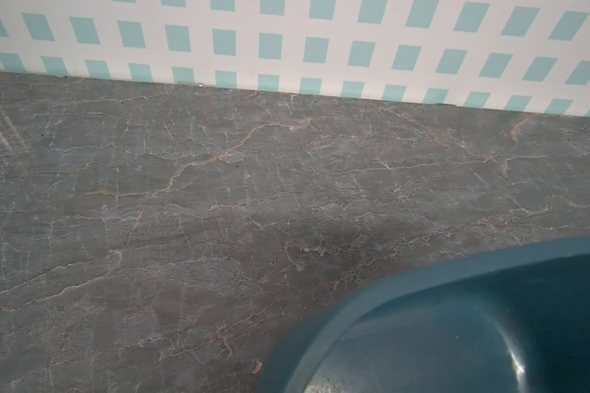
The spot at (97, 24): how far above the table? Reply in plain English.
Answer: It's 4.4 cm up.
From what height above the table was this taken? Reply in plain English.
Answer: It's 23.1 cm up.
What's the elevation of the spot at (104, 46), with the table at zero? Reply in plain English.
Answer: Its height is 2.0 cm.
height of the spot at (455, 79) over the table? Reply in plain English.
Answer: It's 1.7 cm up.
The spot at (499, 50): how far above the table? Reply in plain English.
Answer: It's 5.5 cm up.
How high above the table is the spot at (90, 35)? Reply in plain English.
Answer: Its height is 3.2 cm.
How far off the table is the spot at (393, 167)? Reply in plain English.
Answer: Its height is 0.0 cm.
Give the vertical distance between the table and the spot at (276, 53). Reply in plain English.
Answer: It's 2.9 cm up.
